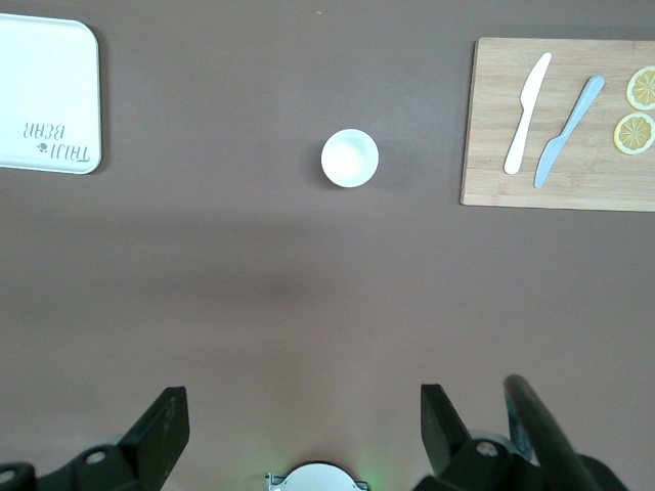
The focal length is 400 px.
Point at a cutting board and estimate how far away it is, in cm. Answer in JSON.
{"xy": [592, 176], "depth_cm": 58.8}
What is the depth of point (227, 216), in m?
0.629
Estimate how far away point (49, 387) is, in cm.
70.2
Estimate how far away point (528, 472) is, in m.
0.102
